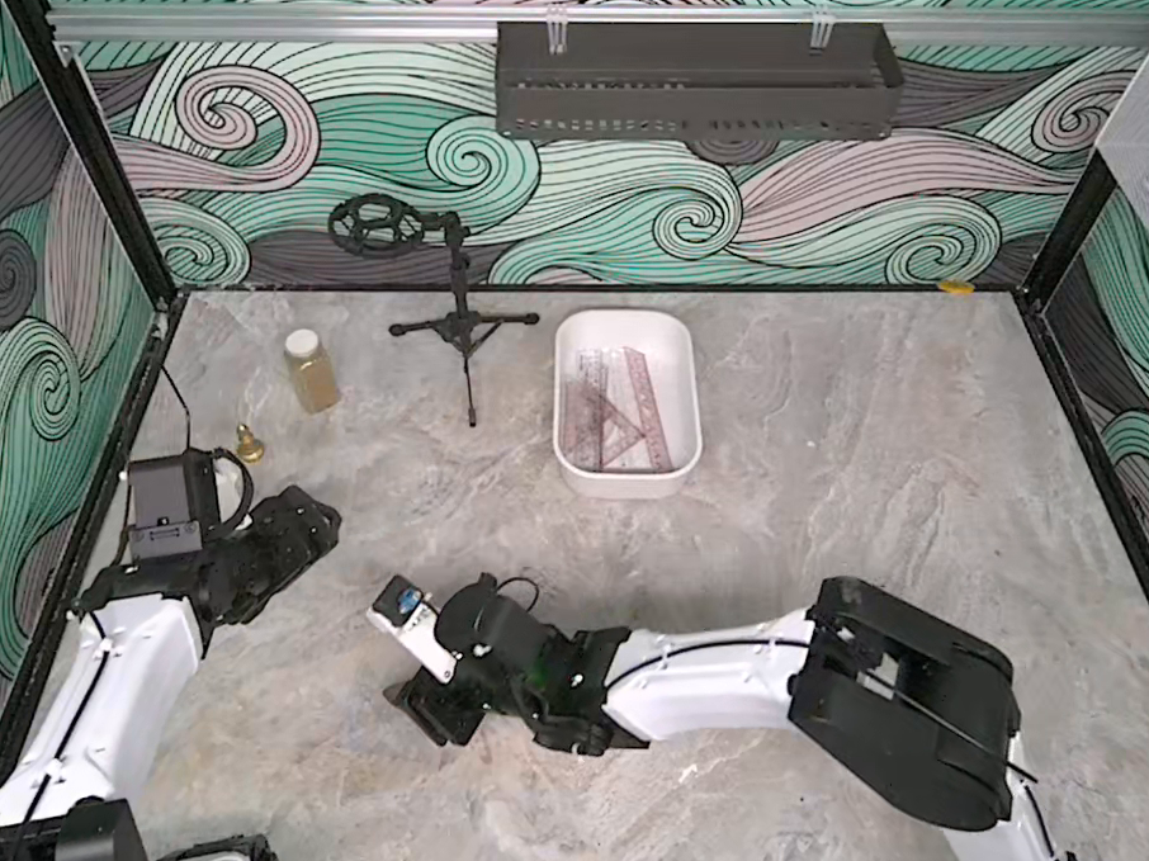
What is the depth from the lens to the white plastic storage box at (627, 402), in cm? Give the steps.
Actual span ≈ 23.5 cm
Opposite edges: (627, 307), (627, 497)
Apparent span = 497 − 307 = 190 px
Focal length ≈ 920 px
Distance = focal length × actual span ÷ apparent span = 920 × 23.5 ÷ 190 = 113.8 cm
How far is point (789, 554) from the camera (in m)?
0.987
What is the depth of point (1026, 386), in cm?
114.0
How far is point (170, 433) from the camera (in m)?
1.090
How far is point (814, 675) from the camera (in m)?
0.506
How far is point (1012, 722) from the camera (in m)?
0.538
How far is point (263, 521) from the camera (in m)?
0.783
